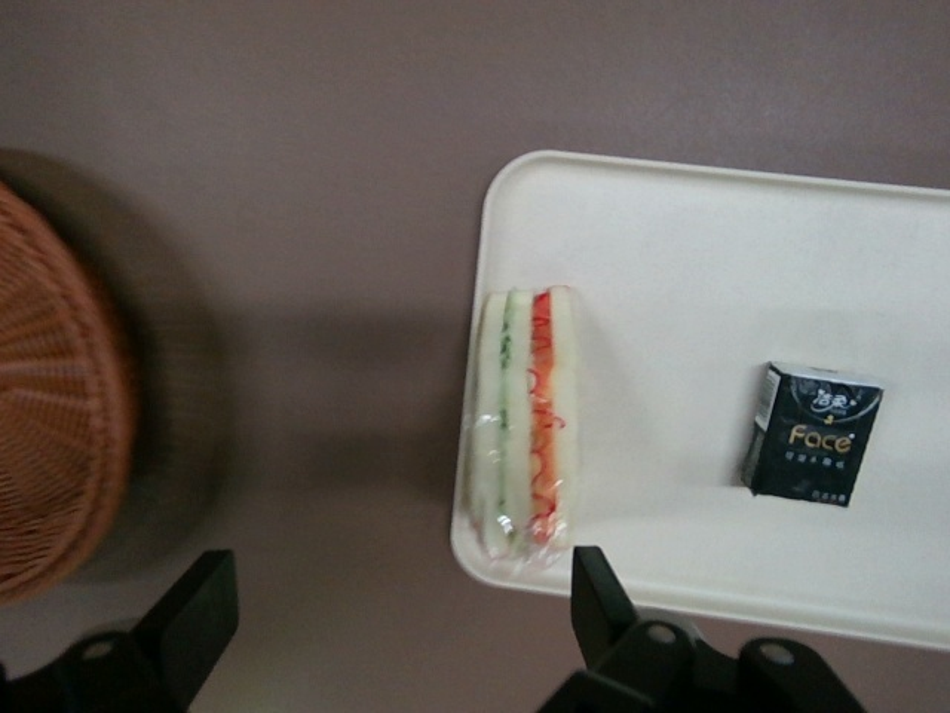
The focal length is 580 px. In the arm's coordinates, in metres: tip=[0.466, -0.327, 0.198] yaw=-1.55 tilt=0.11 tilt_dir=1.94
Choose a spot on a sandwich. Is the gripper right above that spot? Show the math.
Sandwich: at (520, 427)
Where the gripper would land: (484, 403)
Gap right in the picture ≈ 0.019 m
Gap up in the picture ≈ -0.010 m
Picture right, in the arm's axes = (cos(yaw), sin(yaw)) = (cos(-1.55), sin(-1.55)) = (0.021, -1.000)
Picture up, in the arm's axes = (-sin(yaw), cos(yaw)) = (1.000, 0.021)
Move = gap right × picture right + gap up × picture up = 0.019 × (0.021, -1.000) + (-0.010) × (1.000, 0.021) = (-0.010, -0.019) m
New position = tip + move = (0.466, -0.327) + (-0.010, -0.019) = (0.456, -0.346) m
Length of the move = √((-0.010)² + (-0.019)²) = 0.021 m
Lined up (within 0.02 m)? 0.021 ≥ 0.02, so no
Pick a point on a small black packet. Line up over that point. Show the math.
Small black packet: at (812, 434)
Where the gripper would land: (484, 403)
Gap right in the picture ≈ 0.177 m
Gap up in the picture ≈ -0.018 m
Picture right, in the arm's axes = (cos(yaw), sin(yaw)) = (cos(-1.55), sin(-1.55)) = (0.021, -1.000)
Picture up, in the arm's axes = (-sin(yaw), cos(yaw)) = (1.000, 0.021)
Move = gap right × picture right + gap up × picture up = 0.177 × (0.021, -1.000) + (-0.018) × (1.000, 0.021) = (-0.014, -0.177) m
New position = tip + move = (0.466, -0.327) + (-0.014, -0.177) = (0.452, -0.504) m
Length of the move = √((-0.014)² + (-0.177)²) = 0.178 m
Already lined up (within 0.02 m)? 0.178 ≥ 0.02, so no
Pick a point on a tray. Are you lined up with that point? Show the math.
Tray: at (698, 238)
Where the gripper would land: (484, 403)
Gap right in the picture ≈ 0.116 m
Gap up in the picture ≈ 0.087 m
Picture right, in the arm's axes = (cos(yaw), sin(yaw)) = (cos(-1.55), sin(-1.55)) = (0.021, -1.000)
Picture up, in the arm's axes = (-sin(yaw), cos(yaw)) = (1.000, 0.021)
Move = gap right × picture right + gap up × picture up = 0.116 × (0.021, -1.000) + 0.087 × (1.000, 0.021) = (0.089, -0.114) m
New position = tip + move = (0.466, -0.327) + (0.089, -0.114) = (0.555, -0.441) m
Length of the move = √(0.089² + (-0.114)²) = 0.145 m
Lined up (within 0.02 m)? 0.145 ≥ 0.02, so no
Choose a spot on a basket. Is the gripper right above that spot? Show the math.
Basket: at (52, 431)
Where the gripper would land: (484, 403)
Gap right in the picture ≈ -0.281 m
Gap up in the picture ≈ -0.030 m
Picture right, in the arm's axes = (cos(yaw), sin(yaw)) = (cos(-1.55), sin(-1.55)) = (0.021, -1.000)
Picture up, in the arm's axes = (-sin(yaw), cos(yaw)) = (1.000, 0.021)
Move = gap right × picture right + gap up × picture up = -0.281 × (0.021, -1.000) + (-0.030) × (1.000, 0.021) = (-0.036, 0.280) m
New position = tip + move = (0.466, -0.327) + (-0.036, 0.280) = (0.430, -0.047) m
Length of the move = √((-0.036)² + 0.280²) = 0.282 m
Lined up (within 0.02 m)? 0.282 ≥ 0.02, so no
